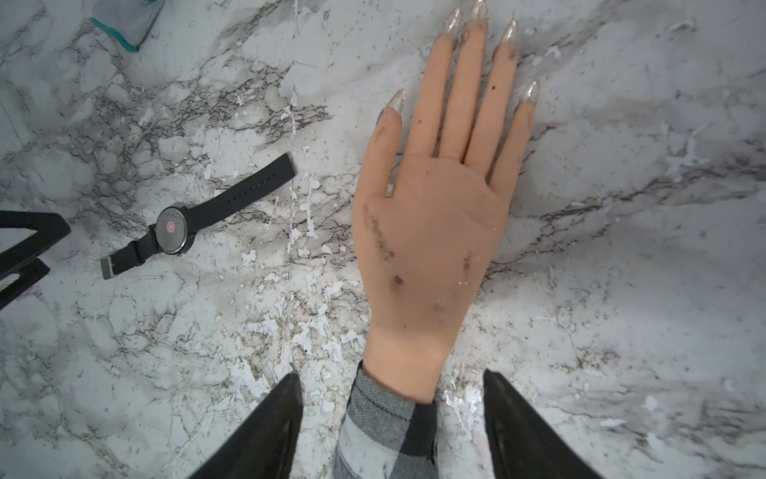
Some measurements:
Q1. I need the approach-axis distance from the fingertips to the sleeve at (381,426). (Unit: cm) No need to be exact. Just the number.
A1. 2

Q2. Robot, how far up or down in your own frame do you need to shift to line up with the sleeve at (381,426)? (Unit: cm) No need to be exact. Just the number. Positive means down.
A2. 5

